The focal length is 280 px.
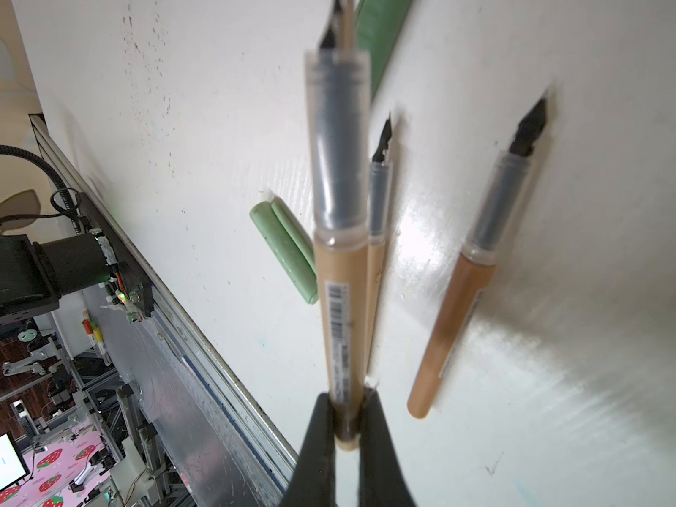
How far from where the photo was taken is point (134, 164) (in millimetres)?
272

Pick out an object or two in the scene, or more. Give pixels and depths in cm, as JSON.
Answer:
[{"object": "mint cap", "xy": [285, 248], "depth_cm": 15.0}, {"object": "dark green cap", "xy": [382, 39], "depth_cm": 8.6}, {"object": "white table", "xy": [588, 220], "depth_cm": 7.6}]

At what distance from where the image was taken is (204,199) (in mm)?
208

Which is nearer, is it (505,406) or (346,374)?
(346,374)

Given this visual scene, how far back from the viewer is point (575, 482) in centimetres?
10.2

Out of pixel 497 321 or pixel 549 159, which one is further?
pixel 497 321

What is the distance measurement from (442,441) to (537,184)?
0.117 m

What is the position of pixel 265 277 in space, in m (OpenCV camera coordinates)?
(-0.047, 0.015, 0.189)

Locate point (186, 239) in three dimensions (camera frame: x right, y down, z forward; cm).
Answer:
(-13.2, -1.2, 25.1)

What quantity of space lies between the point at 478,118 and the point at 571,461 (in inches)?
4.58

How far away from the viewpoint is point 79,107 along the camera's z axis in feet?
1.065

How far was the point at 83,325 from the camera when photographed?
29.50 inches

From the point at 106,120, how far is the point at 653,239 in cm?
39.2

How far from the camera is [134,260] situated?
0.357 m

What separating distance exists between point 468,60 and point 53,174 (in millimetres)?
526

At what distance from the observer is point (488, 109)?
0.082 metres

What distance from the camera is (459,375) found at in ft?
0.389

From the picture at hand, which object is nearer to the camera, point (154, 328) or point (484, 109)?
point (484, 109)
